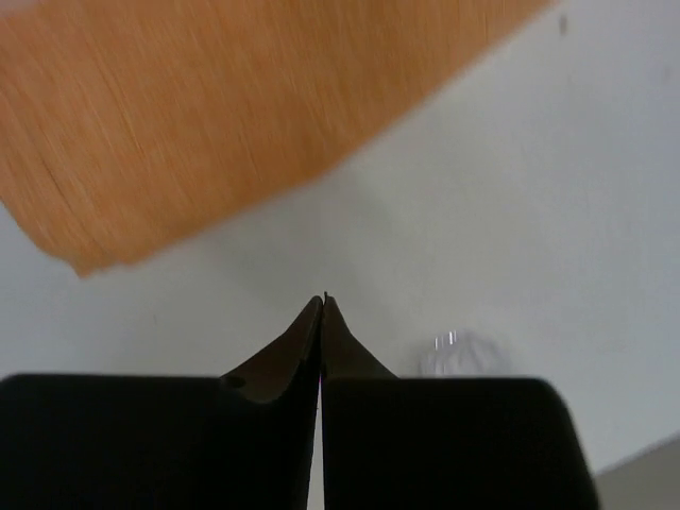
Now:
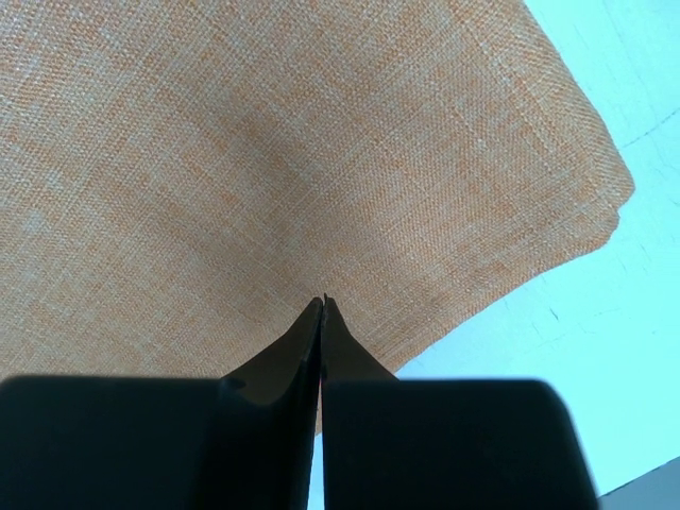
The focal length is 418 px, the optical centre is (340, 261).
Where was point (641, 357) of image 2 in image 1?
out of view
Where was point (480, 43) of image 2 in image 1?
out of view
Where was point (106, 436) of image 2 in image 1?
on the gripper
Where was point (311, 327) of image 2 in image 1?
on the gripper
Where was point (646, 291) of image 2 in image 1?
out of view
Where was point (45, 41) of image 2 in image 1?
out of view
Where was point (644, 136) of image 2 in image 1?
out of view
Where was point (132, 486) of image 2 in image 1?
on the gripper
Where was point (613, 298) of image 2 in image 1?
out of view
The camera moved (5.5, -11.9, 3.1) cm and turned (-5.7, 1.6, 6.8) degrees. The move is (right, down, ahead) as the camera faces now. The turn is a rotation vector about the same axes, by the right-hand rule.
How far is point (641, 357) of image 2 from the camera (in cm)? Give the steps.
Match in image 1: out of view, so can't triangulate
Estimated depth ≈ 28.4 cm
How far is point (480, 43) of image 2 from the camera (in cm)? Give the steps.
Match in image 1: out of view, so can't triangulate
Estimated depth ≈ 15.4 cm
